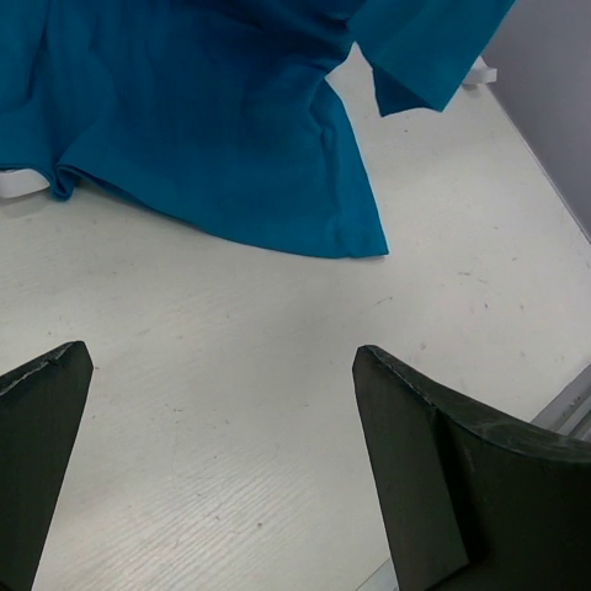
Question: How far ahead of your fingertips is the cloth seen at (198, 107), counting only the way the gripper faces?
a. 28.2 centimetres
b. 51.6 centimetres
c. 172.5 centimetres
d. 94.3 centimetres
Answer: a

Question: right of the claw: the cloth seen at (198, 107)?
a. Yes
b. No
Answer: b

